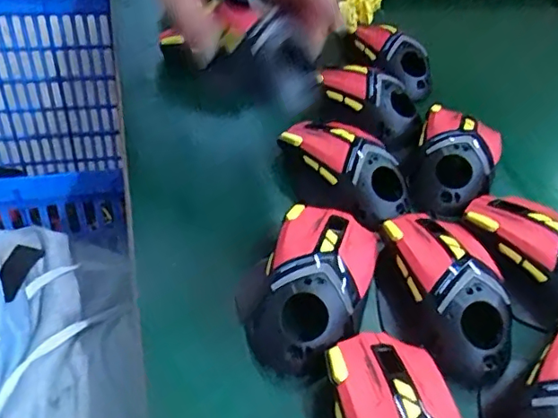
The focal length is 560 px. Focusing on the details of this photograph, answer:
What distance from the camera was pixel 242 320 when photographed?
0.334m

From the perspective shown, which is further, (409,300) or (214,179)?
(214,179)

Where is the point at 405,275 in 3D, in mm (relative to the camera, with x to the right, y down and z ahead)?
(78, 41, 340)

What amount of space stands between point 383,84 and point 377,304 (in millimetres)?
214

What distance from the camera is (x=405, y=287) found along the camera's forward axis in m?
0.340

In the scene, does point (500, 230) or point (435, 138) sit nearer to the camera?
point (500, 230)

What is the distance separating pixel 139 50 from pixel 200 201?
0.205 meters

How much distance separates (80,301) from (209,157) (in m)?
0.161

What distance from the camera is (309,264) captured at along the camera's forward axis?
1.055ft

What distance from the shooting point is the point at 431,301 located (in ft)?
1.061

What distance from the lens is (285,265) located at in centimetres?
32.2

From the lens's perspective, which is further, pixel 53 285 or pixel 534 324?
pixel 53 285

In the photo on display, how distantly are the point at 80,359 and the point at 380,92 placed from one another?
1.050 feet

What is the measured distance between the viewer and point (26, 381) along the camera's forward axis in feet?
1.235

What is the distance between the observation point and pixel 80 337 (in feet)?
1.398

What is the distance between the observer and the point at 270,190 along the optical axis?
0.418 metres

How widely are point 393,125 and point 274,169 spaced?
11.4 cm

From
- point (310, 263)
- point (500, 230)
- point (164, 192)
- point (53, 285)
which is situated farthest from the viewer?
point (53, 285)

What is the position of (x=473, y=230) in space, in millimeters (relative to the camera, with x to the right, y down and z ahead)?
(133, 15, 380)

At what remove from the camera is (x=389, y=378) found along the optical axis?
0.280 metres

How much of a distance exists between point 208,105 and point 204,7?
12.2 cm

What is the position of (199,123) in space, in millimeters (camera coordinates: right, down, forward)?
(-66, -71, 461)

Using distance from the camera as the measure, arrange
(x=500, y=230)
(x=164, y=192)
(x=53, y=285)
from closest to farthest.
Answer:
(x=500, y=230) < (x=164, y=192) < (x=53, y=285)
